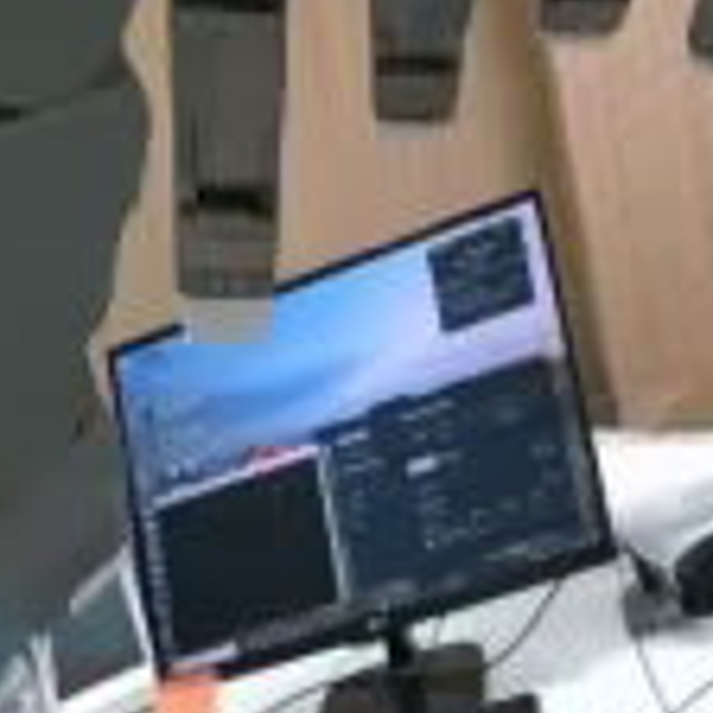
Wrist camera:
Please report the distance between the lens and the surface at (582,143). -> About 2.39 m from the camera.
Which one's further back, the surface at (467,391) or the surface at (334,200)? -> Looks like the surface at (334,200).
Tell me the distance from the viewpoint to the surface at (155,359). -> I'd say 1.06 m.
